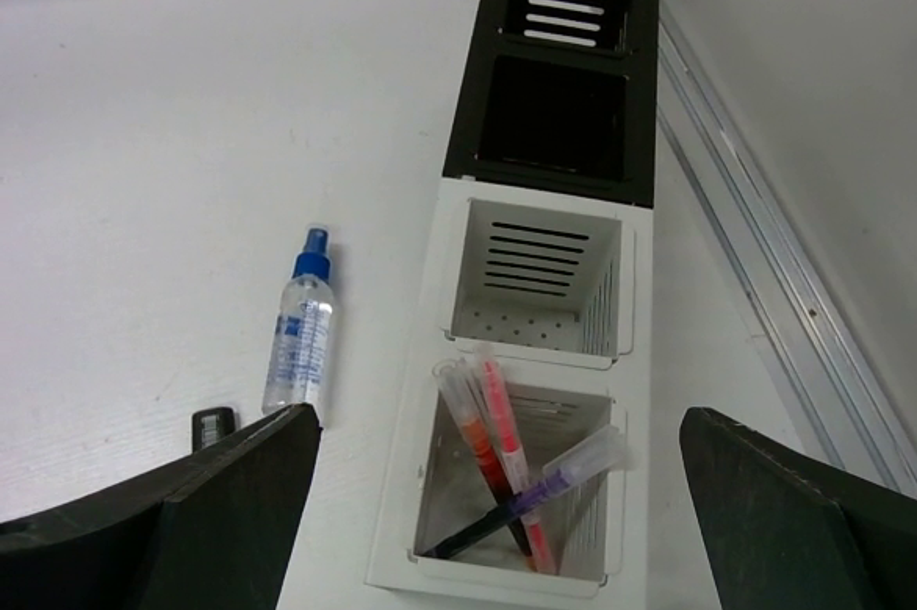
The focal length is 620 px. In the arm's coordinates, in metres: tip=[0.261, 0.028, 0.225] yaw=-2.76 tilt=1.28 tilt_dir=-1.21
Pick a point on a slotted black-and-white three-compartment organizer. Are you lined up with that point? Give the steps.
Slotted black-and-white three-compartment organizer: pixel (540, 257)
Where the gripper would land, going straight down: (470, 525)
Gap right in the image ~ 0.034 m
Gap up in the image ~ 0.135 m
Image right, in the arm's axes = (cos(yaw), sin(yaw)) = (cos(-2.76), sin(-2.76)) = (-0.928, -0.372)
Image up, in the arm's axes = (-sin(yaw), cos(yaw)) = (0.372, -0.928)
Move = gap right * image right + gap up * image up = 0.034 * (-0.928, -0.372) + 0.135 * (0.372, -0.928) = (0.019, -0.138) m
Target = tip + move = (0.261, 0.028) + (0.019, -0.138) = (0.280, -0.110) m
Length of the move = sqrt(0.019**2 + (-0.138)**2) = 0.139 m
Lined up (within 0.02 m)? 0.139 >= 0.02, so no
